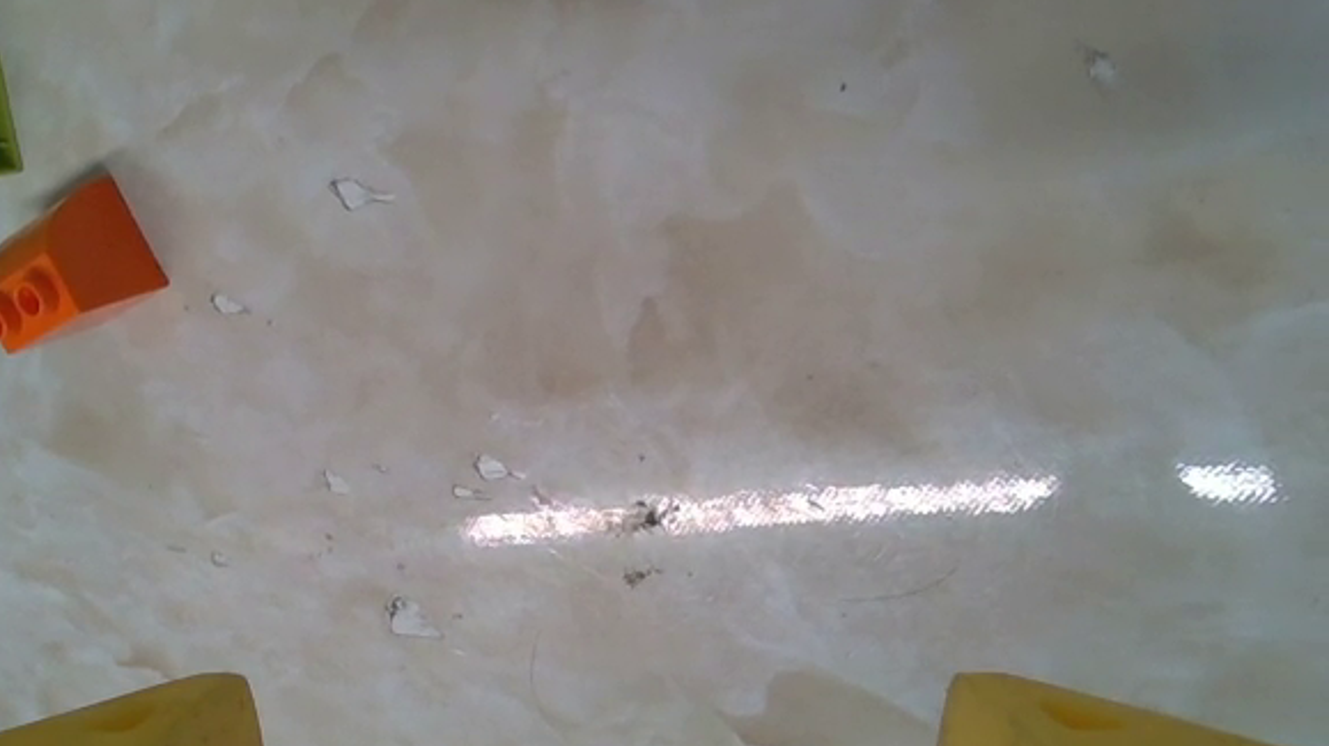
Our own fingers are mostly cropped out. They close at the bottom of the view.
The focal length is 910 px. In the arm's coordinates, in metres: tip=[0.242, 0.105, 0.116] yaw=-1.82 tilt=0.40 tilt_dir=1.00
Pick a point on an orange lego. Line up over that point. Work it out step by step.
Orange lego: pixel (70, 265)
Spot straight below the gripper: (787, 389)
Gap right in the image ~ -0.167 m
Gap up in the image ~ 0.019 m
Image right, in the arm's axes = (cos(yaw), sin(yaw)) = (cos(-1.82), sin(-1.82)) = (-0.247, -0.969)
Image up, in the arm's axes = (-sin(yaw), cos(yaw)) = (0.969, -0.247)
Move = gap right * image right + gap up * image up = -0.167 * (-0.247, -0.969) + 0.019 * (0.969, -0.247) = (0.060, 0.157) m
New position = tip + move = (0.242, 0.105) + (0.060, 0.157) = (0.302, 0.262) m
Length of the move = sqrt(0.060**2 + 0.157**2) = 0.168 m
Lined up to begin with (within 0.02 m)? 0.168 >= 0.02, so no
